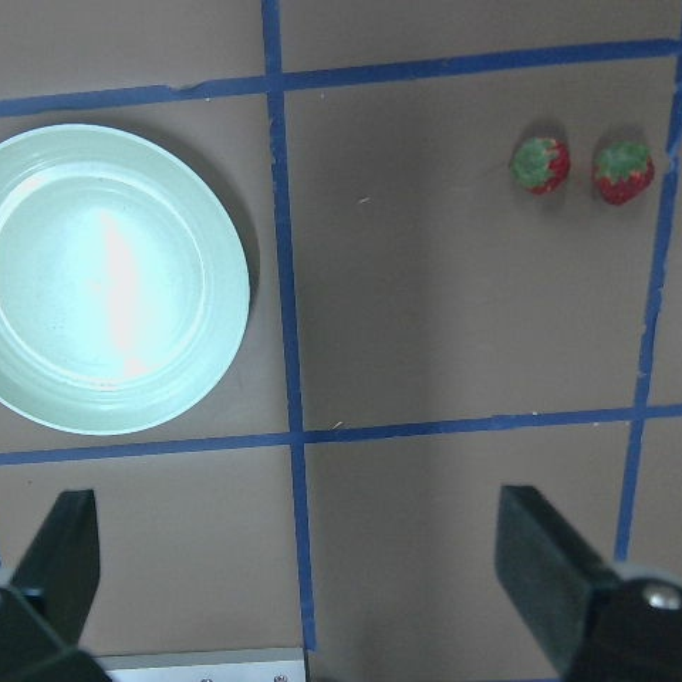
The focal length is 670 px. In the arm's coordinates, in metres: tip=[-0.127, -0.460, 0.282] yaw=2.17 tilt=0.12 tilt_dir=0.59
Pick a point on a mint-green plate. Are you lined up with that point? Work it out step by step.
Mint-green plate: pixel (90, 283)
Spot straight below the gripper: (276, 256)
Offset right in the image ≈ -0.119 m
Offset up in the image ≈ -0.015 m
Image right, in the arm's axes = (cos(yaw), sin(yaw)) = (cos(2.17), sin(2.17)) = (-0.564, 0.826)
Image up, in the arm's axes = (-sin(yaw), cos(yaw)) = (-0.826, -0.564)
Move = offset right × image right + offset up × image up = -0.119 × (-0.564, 0.826) + (-0.015) × (-0.826, -0.564) = (0.080, -0.090) m
Goal = tip + move = (-0.127, -0.460) + (0.080, -0.090) = (-0.047, -0.550) m
Distance to move = √(0.080² + (-0.090)²) = 0.120 m
Lined up (within 0.02 m)? 0.120 ≥ 0.02, so no
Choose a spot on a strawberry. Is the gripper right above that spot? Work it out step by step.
Strawberry: pixel (624, 166)
Spot straight below the gripper: (276, 256)
Offset right in the image ≈ 0.198 m
Offset up in the image ≈ 0.055 m
Image right, in the arm's axes = (cos(yaw), sin(yaw)) = (cos(2.17), sin(2.17)) = (-0.564, 0.826)
Image up, in the arm's axes = (-sin(yaw), cos(yaw)) = (-0.826, -0.564)
Move = offset right × image right + offset up × image up = 0.198 × (-0.564, 0.826) + 0.055 × (-0.826, -0.564) = (-0.157, 0.133) m
Goal = tip + move = (-0.127, -0.460) + (-0.157, 0.133) = (-0.284, -0.327) m
Distance to move = √((-0.157)² + 0.133²) = 0.206 m
Lined up (within 0.02 m)? 0.206 ≥ 0.02, so no
